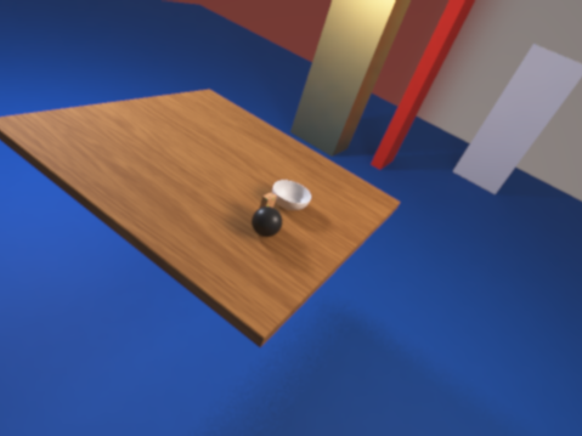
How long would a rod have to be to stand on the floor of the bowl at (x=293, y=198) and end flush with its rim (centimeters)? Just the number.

4

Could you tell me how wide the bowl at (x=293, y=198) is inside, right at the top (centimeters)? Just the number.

9

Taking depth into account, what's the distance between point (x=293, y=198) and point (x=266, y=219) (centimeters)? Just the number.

21

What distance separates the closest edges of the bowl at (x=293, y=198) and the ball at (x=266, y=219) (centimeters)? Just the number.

7

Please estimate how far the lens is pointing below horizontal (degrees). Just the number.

34

